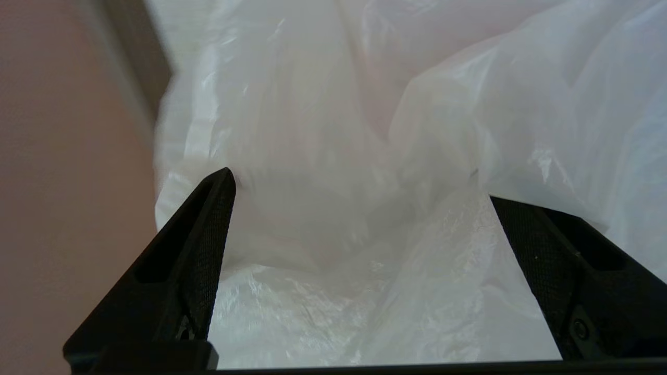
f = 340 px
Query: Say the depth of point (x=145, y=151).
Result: 237 mm
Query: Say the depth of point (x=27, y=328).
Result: 178 mm
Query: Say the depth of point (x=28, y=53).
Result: 174 mm
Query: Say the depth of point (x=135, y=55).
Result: 227 mm
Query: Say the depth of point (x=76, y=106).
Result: 196 mm
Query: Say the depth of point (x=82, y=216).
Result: 201 mm
